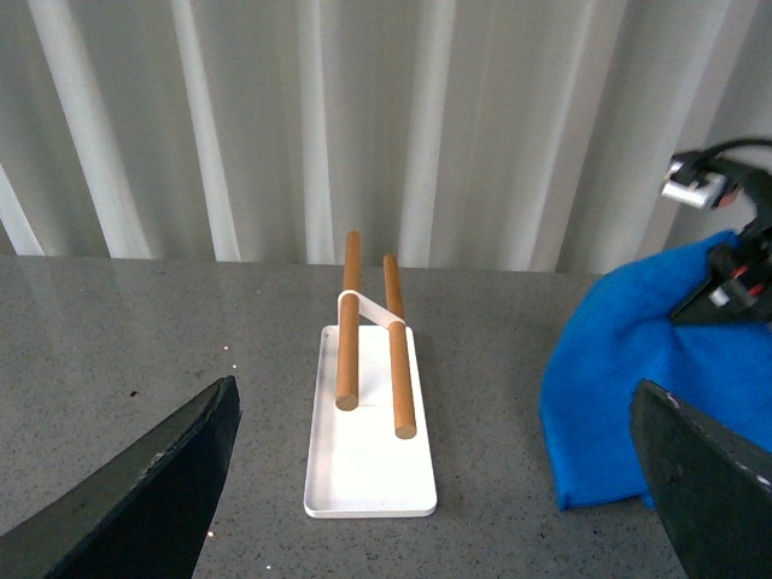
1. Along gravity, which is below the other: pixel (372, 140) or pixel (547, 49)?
pixel (372, 140)
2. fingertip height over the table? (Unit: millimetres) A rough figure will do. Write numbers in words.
two hundred sixty-nine millimetres
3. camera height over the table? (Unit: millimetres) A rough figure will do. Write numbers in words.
three hundred thirty-eight millimetres
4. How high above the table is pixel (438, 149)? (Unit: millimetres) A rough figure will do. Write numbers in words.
one hundred ninety millimetres
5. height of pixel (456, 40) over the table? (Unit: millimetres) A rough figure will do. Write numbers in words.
three hundred nineteen millimetres
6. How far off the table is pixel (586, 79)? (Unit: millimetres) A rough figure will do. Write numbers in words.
two hundred eighty-three millimetres
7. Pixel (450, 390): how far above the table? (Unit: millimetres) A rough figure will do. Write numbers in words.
zero millimetres
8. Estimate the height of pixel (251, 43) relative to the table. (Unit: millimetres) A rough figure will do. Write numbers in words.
three hundred four millimetres
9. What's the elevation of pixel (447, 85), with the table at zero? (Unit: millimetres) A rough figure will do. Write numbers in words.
two hundred sixty-eight millimetres
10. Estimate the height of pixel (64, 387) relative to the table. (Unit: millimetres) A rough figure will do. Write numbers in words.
zero millimetres
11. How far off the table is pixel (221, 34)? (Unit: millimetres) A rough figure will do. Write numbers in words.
three hundred thirteen millimetres
